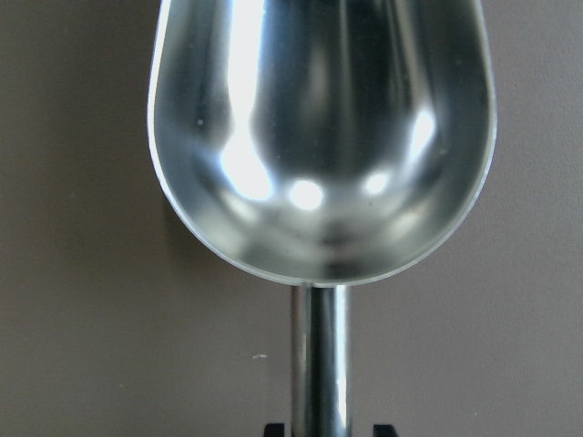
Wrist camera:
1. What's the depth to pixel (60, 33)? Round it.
0.15 m.
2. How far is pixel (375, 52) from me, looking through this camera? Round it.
0.14 m.
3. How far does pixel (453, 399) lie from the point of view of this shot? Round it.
0.18 m.
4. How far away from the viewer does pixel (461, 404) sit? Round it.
0.18 m.
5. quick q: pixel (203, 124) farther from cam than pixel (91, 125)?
Nope.
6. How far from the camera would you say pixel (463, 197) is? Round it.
0.13 m.
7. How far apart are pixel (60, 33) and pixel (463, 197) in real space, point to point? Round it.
0.15 m.
